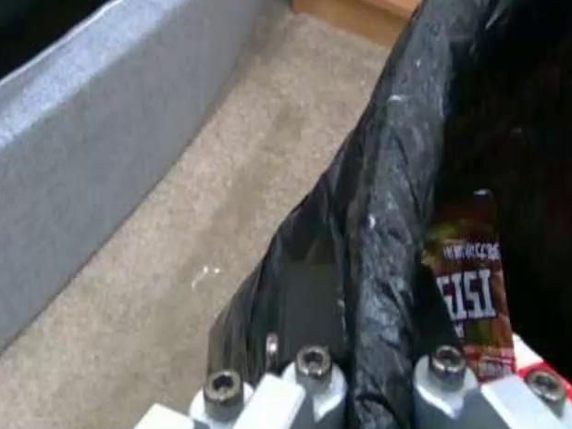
Which one is more in the foreground, the spot at (x=518, y=85) or the spot at (x=91, y=211)?
A: the spot at (x=91, y=211) B: the spot at (x=518, y=85)
B
Between the spot at (x=181, y=274) and the spot at (x=254, y=125), which is nearer the lens?
A: the spot at (x=181, y=274) B: the spot at (x=254, y=125)
A
How far off is the spot at (x=177, y=373) from whoever took this picture?
A: 19 inches B: 36 inches
A
